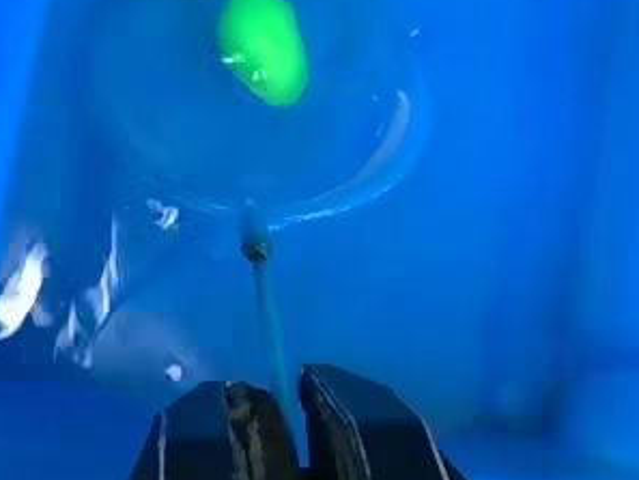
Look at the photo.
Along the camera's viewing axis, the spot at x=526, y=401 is 0.24 m out.
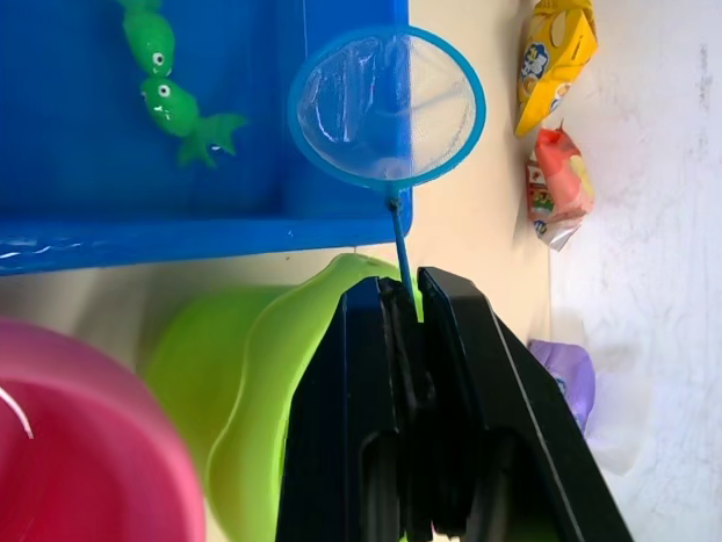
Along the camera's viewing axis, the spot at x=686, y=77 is 0.54 m out.
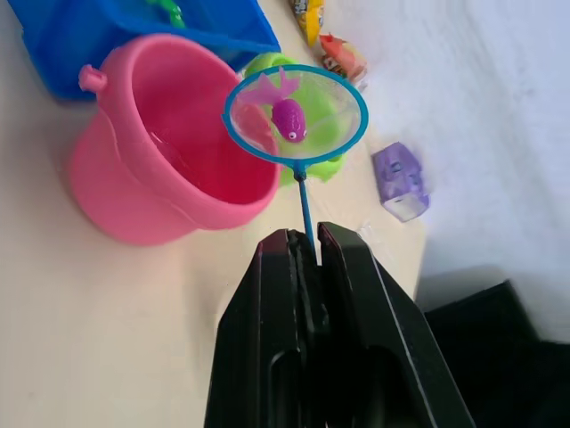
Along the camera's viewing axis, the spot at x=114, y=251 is 0.22 m out.
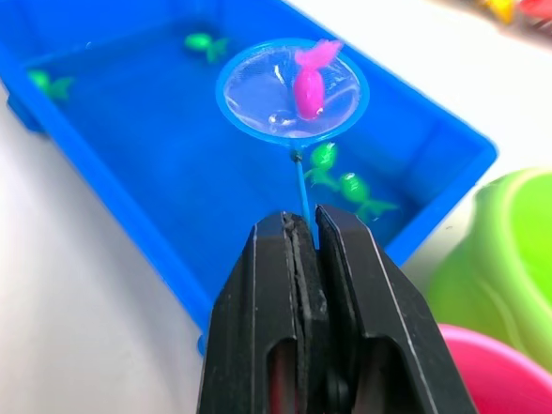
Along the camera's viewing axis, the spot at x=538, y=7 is 0.43 m out.
